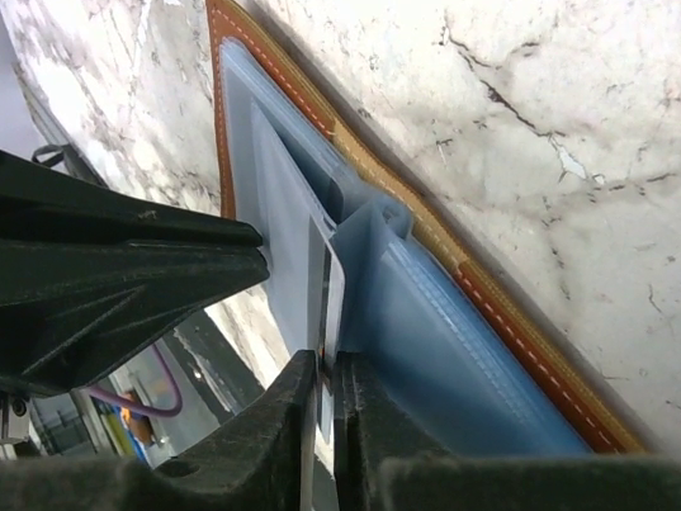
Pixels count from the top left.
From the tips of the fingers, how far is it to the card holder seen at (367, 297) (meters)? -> The straight-line distance between the gripper tips and the card holder seen at (367, 297) is 0.030 m.
